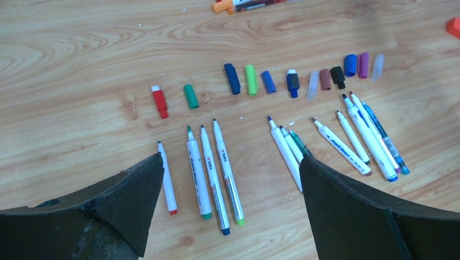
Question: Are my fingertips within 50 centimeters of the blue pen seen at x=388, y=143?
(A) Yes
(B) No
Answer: A

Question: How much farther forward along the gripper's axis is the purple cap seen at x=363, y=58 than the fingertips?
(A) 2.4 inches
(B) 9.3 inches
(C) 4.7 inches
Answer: B

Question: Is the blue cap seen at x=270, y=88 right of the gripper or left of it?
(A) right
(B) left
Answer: A

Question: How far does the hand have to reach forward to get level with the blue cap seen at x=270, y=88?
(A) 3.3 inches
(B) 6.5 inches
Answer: B

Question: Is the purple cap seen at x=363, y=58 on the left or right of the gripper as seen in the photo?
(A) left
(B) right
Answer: B

